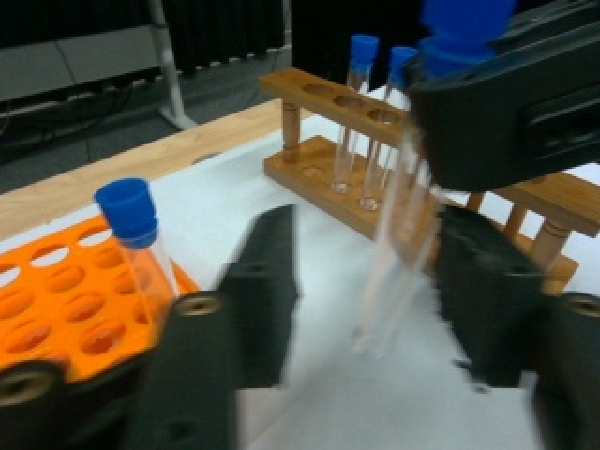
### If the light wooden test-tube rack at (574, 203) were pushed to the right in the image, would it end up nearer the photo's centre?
No.

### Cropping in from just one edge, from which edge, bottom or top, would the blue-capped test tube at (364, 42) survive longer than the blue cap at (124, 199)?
Bottom.

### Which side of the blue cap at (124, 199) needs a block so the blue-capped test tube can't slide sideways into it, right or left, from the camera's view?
Right.

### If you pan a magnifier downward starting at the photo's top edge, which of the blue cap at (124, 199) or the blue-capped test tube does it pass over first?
The blue-capped test tube.

